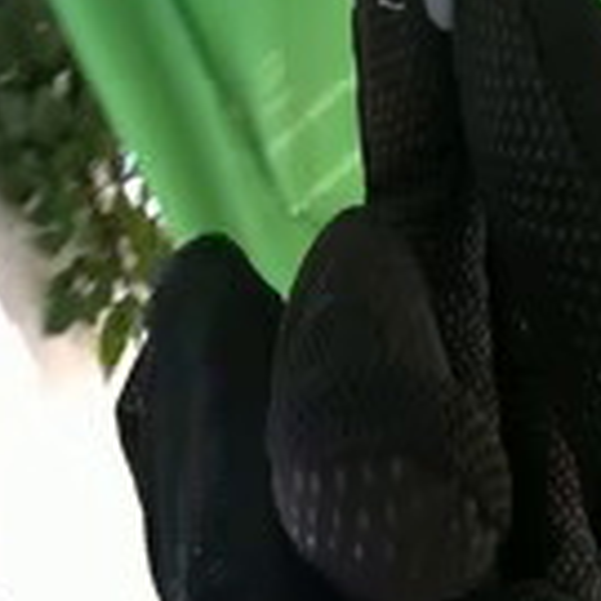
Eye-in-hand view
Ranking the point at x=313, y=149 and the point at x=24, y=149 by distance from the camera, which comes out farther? The point at x=24, y=149 is deeper.
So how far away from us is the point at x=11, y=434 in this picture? Somewhere near 2.81 m.
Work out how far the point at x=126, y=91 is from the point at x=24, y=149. They're about 1.66 m apart.
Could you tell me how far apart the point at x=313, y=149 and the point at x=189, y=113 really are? approx 0.32 m
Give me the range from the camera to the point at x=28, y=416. Around 2.78 m.
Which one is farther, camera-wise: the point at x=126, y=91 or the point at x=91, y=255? The farther one is the point at x=91, y=255.
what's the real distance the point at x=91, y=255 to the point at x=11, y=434 I'd say 0.64 m.
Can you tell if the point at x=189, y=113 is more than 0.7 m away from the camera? yes
